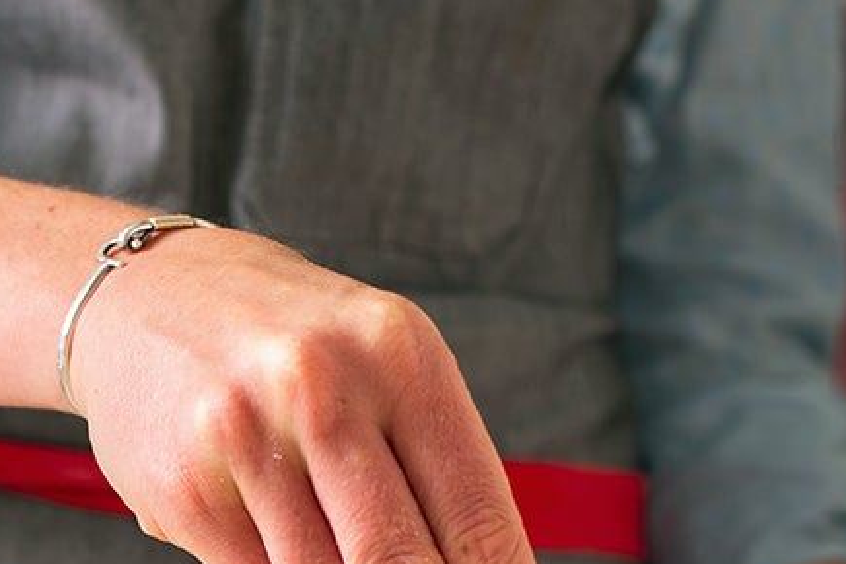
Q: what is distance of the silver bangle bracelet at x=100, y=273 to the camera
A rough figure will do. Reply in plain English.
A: The silver bangle bracelet at x=100, y=273 sits 813 mm from the camera.
